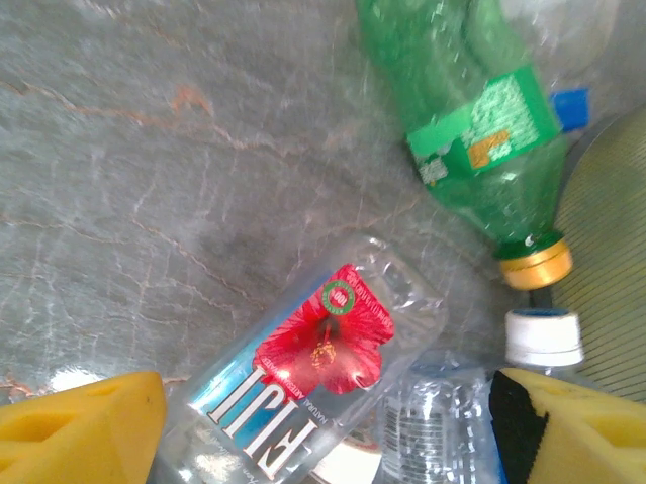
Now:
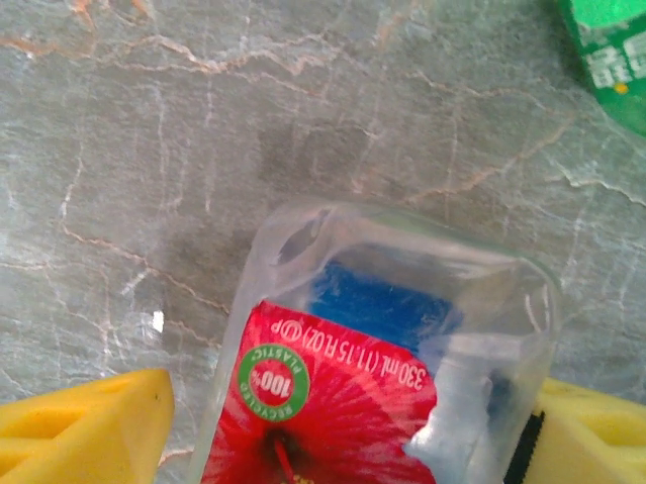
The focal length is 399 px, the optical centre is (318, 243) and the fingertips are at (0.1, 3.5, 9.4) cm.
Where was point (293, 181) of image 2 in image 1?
[274, 210]
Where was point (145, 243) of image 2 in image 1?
[182, 234]
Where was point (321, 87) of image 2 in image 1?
[295, 164]
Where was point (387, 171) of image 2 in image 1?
[325, 212]
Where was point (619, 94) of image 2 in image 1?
[432, 186]
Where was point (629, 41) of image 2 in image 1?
[431, 163]
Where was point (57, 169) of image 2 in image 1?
[138, 184]
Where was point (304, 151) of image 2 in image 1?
[282, 195]
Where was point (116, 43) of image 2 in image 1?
[190, 125]
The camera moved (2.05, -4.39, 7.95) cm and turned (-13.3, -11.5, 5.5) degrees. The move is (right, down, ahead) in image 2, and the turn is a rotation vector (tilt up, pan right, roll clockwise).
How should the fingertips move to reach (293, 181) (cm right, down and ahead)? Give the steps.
In image 1: (274, 210)
Lens distortion: small
With the camera's turn undone = (274, 210) rotated by (13.3, 11.5, -5.5) degrees = (347, 114)
Parallax in y = 114 − 181 = -67 px
Pixels from centre = 114 − 243 = -129 px
Depth = (focal length × move down − pixels from centre × move ahead) ÷ parallax = (399 × (-4.39) − (-129) × 7.95) ÷ (-67) = (-1751.61 − (-1025.55)) ÷ (-67) = -726.06 ÷ (-67) = 10.8 cm
Right of the camera = (x − centre x) × depth ÷ focal length = (293 − 318) × 10.8 ÷ 399 = -0.7 cm
Down from the camera = (y − centre y) × depth ÷ focal length = (181 − 243) × 10.8 ÷ 399 = -1.7 cm
Offset = (right, down, depth) − fingertips = (-0.7, -1.7, 10.8) − (0.1, 3.5, 9.4) = (-0.8, -5.2, 1.4) cm
If I closed now, would that point be between the fingertips? no
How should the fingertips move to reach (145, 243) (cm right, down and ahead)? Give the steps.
In image 1: (182, 234)
Lens distortion: small
With the camera's turn undone = (182, 234) rotated by (13.3, 11.5, -5.5) degrees = (260, 151)
Parallax in x = 260 − 145 = 115 px
Pixels from centre = 260 − 318 = -58 px
Depth = (focal length × move right − pixels from centre × move ahead) ÷ parallax = (399 × 2.05 − (-58) × 7.95) ÷ 115 = (817.95 − (-461.1)) ÷ 115 = 1279.05 ÷ 115 = 11.1 cm
Right of the camera = (x − centre x) × depth ÷ focal length = (145 − 318) × 11.1 ÷ 399 = -4.8 cm
Down from the camera = (y − centre y) × depth ÷ focal length = (243 − 243) × 11.1 ÷ 399 = 0.0 cm
Offset = (right, down, depth) − fingertips = (-4.8, 0.0, 11.1) − (0.1, 3.5, 9.4) = (-4.9, -3.5, 1.7) cm
If I closed now, would that point be between the fingertips? no
